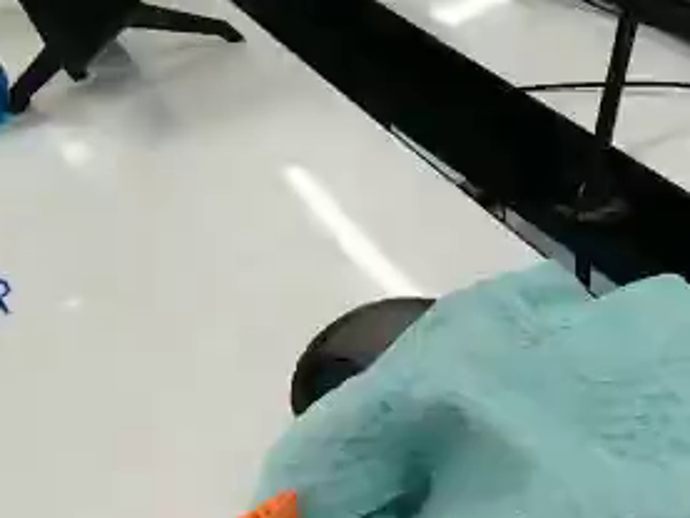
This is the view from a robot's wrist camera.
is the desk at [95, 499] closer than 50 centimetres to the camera Yes.
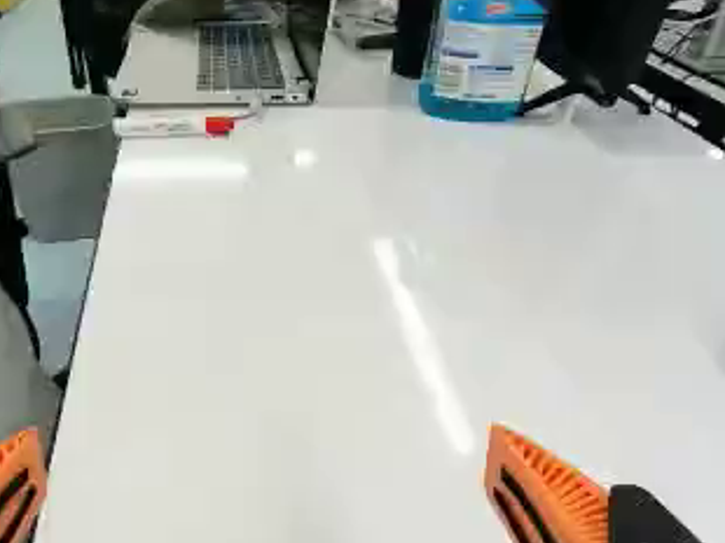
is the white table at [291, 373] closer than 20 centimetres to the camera No.
